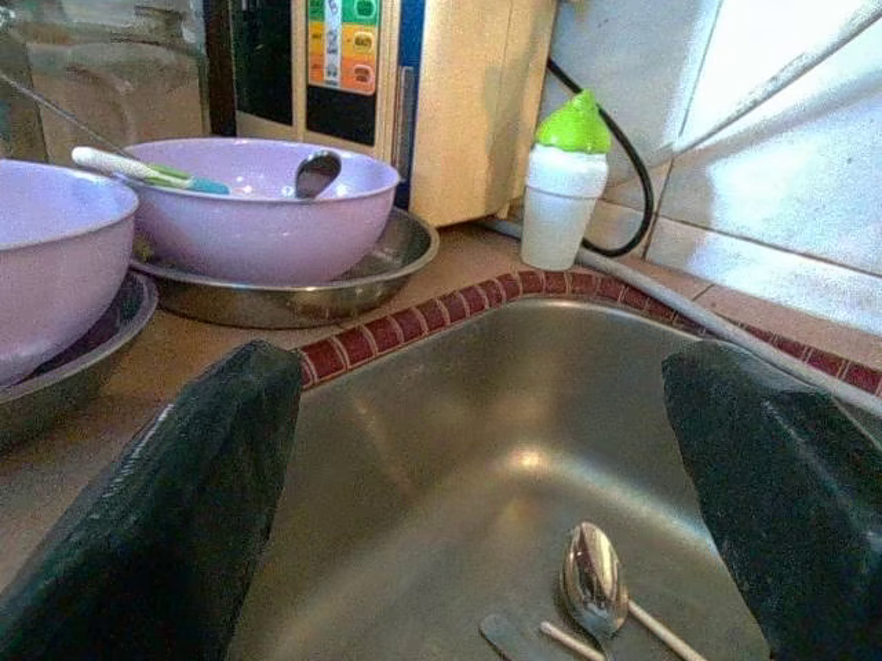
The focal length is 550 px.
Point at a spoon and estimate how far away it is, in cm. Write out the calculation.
Position in the image: (320, 168)
Endpoints: (302, 161), (327, 187)
Size in pixels = sqrt((327 - 302)^2 + (187 - 161)^2) = 36 px
Actual size ≈ 2.1 cm
Depth = focal length * actual size / size in pixels = 550 * 2.1 / 36 = 32.1 cm
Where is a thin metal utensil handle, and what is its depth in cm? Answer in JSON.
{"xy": [14, 83], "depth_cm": 33.7}
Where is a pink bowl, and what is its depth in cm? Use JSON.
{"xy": [255, 234], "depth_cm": 24.2}
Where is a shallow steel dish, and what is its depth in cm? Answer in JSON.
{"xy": [408, 241], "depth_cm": 33.5}
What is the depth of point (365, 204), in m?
0.26
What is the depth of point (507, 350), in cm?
36.7
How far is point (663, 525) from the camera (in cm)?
37.1
